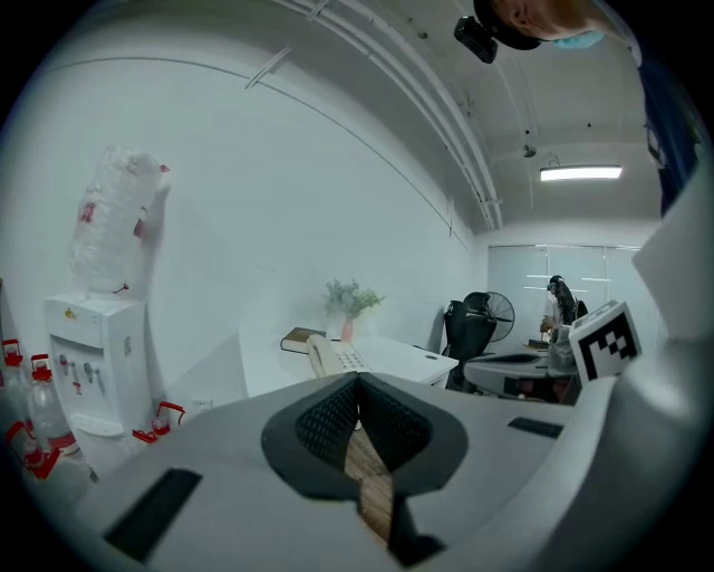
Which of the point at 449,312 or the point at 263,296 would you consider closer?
the point at 263,296

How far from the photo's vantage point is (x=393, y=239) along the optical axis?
129.8 centimetres

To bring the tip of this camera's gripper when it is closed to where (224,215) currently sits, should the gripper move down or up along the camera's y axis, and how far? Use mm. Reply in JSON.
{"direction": "up", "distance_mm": 372}

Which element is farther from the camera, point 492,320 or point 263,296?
point 492,320

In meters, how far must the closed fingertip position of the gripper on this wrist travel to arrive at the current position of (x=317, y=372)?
0.374

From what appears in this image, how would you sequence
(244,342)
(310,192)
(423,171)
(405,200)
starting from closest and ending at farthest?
1. (244,342)
2. (310,192)
3. (405,200)
4. (423,171)

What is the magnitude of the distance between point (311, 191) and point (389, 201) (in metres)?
0.686

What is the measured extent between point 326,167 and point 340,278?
700mm

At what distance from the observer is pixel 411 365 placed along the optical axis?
63.7cm

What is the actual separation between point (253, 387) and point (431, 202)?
7.101 feet

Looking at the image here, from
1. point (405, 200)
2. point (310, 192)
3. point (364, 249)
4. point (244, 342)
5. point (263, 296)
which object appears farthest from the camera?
point (405, 200)

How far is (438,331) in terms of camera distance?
76.01 inches

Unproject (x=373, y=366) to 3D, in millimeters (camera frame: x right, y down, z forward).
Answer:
(65, 288, 578)

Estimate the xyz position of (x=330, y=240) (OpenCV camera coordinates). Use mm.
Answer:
(-141, -271, 944)

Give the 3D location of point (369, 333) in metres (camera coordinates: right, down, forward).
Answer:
(0.102, 0.323, 1.166)

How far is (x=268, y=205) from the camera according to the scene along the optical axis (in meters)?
0.717

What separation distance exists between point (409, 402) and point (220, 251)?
82.9 centimetres

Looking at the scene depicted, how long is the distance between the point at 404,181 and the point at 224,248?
1540 mm

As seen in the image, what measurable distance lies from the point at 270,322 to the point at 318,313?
260 millimetres

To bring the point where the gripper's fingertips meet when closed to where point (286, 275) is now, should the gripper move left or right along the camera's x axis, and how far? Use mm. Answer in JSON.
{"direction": "left", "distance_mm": 349}

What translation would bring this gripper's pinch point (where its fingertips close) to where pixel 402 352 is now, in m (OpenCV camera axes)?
(0.233, 0.280, 0.711)

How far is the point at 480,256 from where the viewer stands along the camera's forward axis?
279.6cm

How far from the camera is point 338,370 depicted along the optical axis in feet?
1.309

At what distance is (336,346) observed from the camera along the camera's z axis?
21.42 inches

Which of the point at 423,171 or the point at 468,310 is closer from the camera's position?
the point at 468,310

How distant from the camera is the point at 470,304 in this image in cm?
118.7

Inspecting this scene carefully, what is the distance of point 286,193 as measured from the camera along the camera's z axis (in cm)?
76.6
